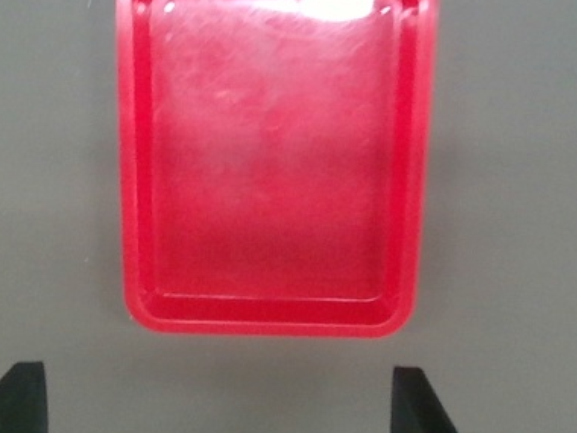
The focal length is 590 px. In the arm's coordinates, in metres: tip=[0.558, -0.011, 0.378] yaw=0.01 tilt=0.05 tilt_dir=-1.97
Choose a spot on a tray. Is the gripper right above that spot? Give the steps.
Tray: pixel (277, 148)
Spot straight below the gripper: (255, 163)
Offset right in the image ≈ 0.019 m
Offset up in the image ≈ 0.014 m
Image right, in the arm's axes = (cos(yaw), sin(yaw)) = (cos(0.01), sin(0.01)) = (1.000, 0.010)
Image up, in the arm's axes = (-sin(yaw), cos(yaw)) = (-0.010, 1.000)
Move = offset right · image right + offset up · image up = 0.019 · (1.000, 0.010) + 0.014 · (-0.010, 1.000) = (0.019, 0.014) m
Target = tip + move = (0.558, -0.011) + (0.019, 0.014) = (0.577, 0.003) m
Length of the move = √(0.019² + 0.014²) = 0.024 m
Lined up (within 0.02 m)? 0.024 ≥ 0.02, so no
